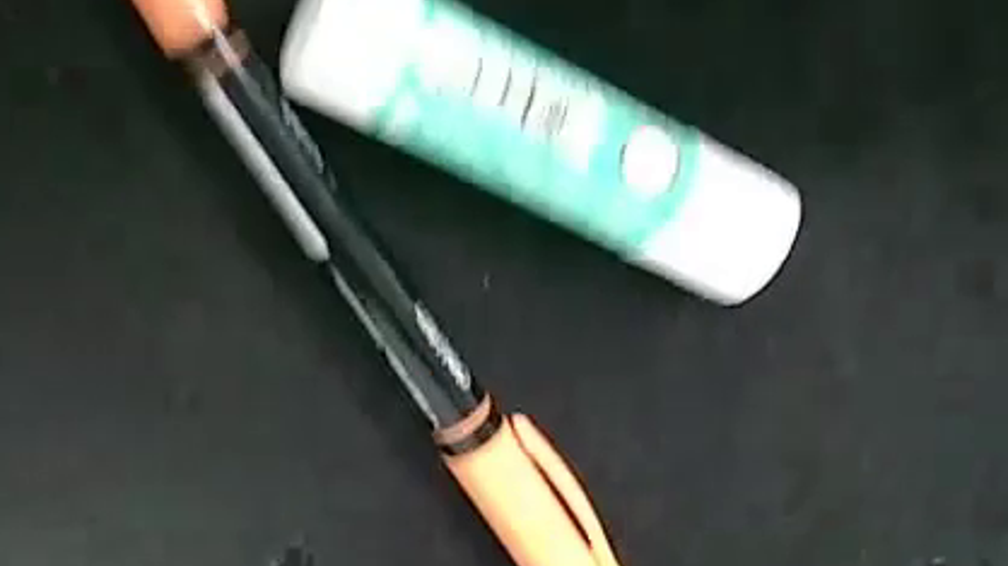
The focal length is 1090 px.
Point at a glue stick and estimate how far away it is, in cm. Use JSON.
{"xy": [389, 56], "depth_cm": 15.6}
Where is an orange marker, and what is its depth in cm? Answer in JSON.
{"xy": [500, 458], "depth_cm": 18.5}
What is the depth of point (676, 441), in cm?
20.4
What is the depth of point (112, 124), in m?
0.160
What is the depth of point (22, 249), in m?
0.162
